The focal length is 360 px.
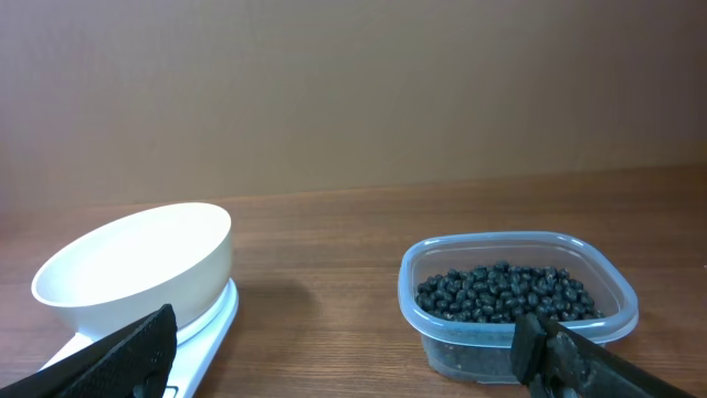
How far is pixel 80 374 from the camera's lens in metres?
0.061

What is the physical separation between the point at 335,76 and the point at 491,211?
12.24 inches

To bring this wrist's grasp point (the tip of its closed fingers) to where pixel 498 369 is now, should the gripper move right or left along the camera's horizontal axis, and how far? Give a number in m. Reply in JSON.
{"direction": "right", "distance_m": 0.108}

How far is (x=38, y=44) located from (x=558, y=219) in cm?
85.0

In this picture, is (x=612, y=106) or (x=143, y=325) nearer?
(x=143, y=325)

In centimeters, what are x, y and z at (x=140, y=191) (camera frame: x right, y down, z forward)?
(-40.7, -1.3, 69.4)

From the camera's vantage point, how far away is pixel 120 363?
2.79 inches

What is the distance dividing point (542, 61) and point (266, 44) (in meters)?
0.413

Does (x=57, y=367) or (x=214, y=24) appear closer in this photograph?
(x=57, y=367)

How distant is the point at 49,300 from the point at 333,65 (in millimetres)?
449

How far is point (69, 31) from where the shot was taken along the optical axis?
1.885 feet

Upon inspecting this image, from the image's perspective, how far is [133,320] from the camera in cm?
27.6

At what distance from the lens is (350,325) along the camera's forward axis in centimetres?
34.8

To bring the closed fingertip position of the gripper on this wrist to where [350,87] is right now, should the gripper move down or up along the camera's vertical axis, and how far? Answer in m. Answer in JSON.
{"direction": "up", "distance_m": 0.209}

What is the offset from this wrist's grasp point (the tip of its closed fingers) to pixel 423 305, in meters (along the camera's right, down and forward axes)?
(0.060, 0.052, 0.195)

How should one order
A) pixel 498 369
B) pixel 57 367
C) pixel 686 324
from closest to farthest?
pixel 57 367 → pixel 498 369 → pixel 686 324

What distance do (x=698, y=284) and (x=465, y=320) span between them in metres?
0.261

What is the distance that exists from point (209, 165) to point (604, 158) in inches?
26.46

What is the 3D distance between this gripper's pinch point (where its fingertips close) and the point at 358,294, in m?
0.299

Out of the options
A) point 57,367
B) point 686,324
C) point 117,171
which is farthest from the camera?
point 117,171

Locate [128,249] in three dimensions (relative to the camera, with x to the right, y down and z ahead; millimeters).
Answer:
(-242, 56, 389)

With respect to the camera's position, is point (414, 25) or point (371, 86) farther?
point (371, 86)

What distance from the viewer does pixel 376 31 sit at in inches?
20.72

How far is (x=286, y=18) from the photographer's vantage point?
0.531m

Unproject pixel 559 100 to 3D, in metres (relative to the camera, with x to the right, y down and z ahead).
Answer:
(0.318, -0.149, 0.539)

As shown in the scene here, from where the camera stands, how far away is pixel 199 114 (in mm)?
613

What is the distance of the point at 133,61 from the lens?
585 mm
